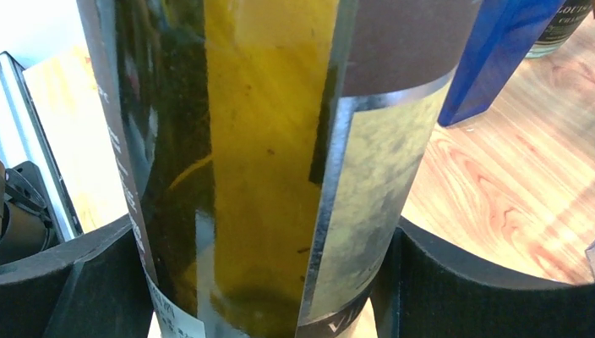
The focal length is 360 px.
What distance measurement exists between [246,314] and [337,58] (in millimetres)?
60

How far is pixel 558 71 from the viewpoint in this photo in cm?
43.3

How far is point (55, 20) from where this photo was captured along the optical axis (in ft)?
1.620

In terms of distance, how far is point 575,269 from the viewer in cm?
33.9

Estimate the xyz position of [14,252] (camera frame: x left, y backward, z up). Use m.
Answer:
(0.258, -0.319, -0.077)

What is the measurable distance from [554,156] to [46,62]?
0.645 metres

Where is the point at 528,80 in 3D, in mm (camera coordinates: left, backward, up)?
(-269, -430, 104)

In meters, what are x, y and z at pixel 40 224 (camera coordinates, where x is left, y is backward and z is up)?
(0.262, -0.357, -0.056)

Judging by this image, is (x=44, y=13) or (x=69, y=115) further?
(x=44, y=13)

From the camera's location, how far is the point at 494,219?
0.362m

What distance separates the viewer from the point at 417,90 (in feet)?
0.192

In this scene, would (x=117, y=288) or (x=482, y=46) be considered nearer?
(x=117, y=288)

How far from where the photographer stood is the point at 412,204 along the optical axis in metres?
0.373

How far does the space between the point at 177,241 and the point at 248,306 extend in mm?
22

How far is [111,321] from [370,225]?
7.1 cm

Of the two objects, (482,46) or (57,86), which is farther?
(57,86)

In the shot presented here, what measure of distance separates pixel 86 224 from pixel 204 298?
1.196 ft

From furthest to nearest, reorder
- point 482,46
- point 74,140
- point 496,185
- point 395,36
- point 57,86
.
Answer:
point 57,86
point 74,140
point 496,185
point 482,46
point 395,36

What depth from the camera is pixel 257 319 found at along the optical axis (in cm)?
8.2

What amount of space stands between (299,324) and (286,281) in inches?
0.66

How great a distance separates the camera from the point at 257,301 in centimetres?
7.9

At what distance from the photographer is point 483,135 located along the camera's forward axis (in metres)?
0.403

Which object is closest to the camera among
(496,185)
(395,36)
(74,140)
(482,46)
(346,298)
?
(395,36)
